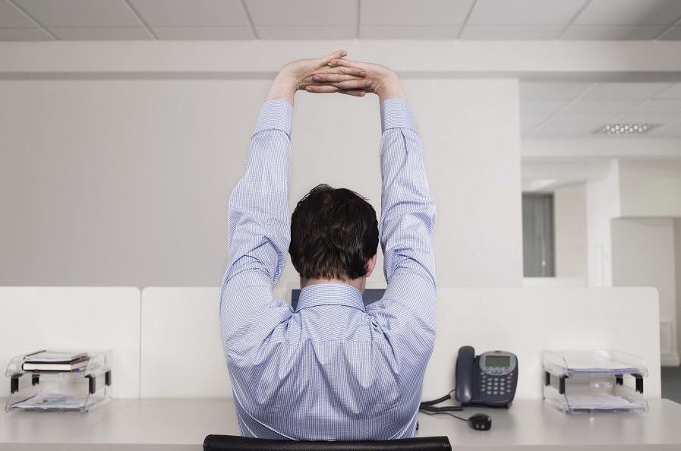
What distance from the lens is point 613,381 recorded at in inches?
81.2

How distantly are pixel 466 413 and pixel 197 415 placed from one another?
0.82 m

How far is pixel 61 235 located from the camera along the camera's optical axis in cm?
437

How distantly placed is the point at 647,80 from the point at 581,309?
2.96 meters

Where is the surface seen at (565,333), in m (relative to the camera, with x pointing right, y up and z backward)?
(0.76, -0.37, -2.12)

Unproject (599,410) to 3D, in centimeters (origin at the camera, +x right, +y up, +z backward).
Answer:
(79, -57, -192)

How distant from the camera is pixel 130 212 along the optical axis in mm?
4363

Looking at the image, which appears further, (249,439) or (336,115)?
(336,115)

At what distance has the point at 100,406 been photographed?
2.01m

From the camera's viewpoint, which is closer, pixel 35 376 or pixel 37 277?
pixel 35 376

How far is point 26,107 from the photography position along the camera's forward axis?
14.6 feet

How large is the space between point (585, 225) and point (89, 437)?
403 inches

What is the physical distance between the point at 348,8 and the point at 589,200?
6.63m

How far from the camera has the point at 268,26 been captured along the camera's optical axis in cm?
394

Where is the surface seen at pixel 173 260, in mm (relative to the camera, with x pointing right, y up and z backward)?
(-1152, -244, -4328)

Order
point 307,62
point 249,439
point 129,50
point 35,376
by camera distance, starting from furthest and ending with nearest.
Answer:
1. point 129,50
2. point 35,376
3. point 307,62
4. point 249,439

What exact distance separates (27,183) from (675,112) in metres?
5.82

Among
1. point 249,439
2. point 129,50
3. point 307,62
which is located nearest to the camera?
point 249,439

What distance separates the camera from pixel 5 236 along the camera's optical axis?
14.4 feet

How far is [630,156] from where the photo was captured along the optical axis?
7543mm

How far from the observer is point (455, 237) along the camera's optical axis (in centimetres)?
432

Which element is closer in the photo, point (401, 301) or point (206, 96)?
point (401, 301)

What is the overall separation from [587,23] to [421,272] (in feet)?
11.5
